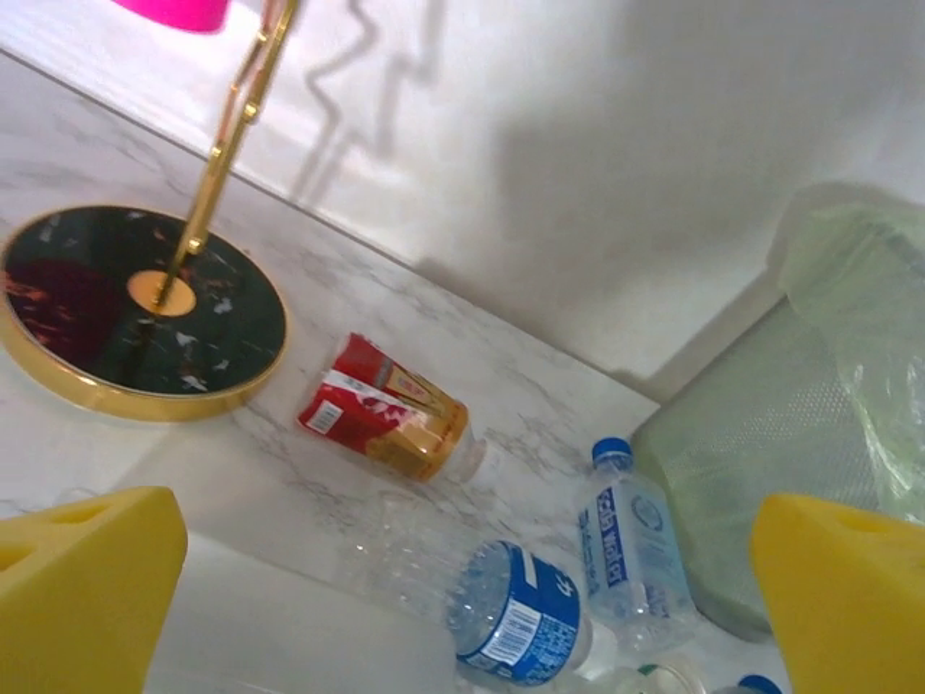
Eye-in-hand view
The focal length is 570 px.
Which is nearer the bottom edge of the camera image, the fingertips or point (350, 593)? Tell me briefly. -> Point (350, 593) is closer to the bottom edge than the fingertips.
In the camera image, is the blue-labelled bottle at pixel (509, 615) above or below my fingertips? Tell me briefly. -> In the camera image, the blue-labelled bottle at pixel (509, 615) is below the fingertips.
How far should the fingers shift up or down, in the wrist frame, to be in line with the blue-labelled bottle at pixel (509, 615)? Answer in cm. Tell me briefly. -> Moving 17.6 cm down aligns it.
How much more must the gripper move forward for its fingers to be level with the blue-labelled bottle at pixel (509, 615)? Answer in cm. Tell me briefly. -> Around 10.5 cm to go.
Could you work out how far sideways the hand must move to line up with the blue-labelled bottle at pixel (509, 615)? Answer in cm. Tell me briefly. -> 2.1 cm to the right, approximately.
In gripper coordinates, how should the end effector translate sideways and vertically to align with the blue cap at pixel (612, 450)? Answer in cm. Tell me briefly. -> Move 11.7 cm to the right and 23.0 cm down.
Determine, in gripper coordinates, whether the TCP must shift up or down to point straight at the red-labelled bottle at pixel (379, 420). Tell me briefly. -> Go down.
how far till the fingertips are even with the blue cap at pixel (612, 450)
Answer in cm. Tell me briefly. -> Approximately 29.3 cm.
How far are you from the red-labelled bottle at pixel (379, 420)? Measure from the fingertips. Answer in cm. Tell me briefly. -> Roughly 23.7 cm.
